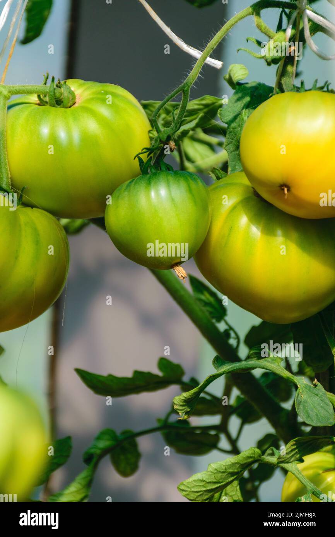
**Question:** Is the width of the green striped tomato located at [76, 148] above 3 centimeters? True or false?
**Answer:** True.

**Question:** How far from the camera would you say the thick stem located at [227, 354] is?
**Answer:** The depth is 49.2 centimeters.

**Question:** How far is the green striped tomato located at [76, 148] from me, looking through this camera?
**Answer:** It's roughly 41.6 centimeters from the lens.

**Question:** distance the green striped tomato located at [76, 148] and the green leaf located at [133, 381]
**Answer:** Roughly 18.2 centimeters.

**Question:** How far does the camera sit from the green leaf located at [133, 381]?
**Answer:** It's roughly 53.4 centimeters from the lens.

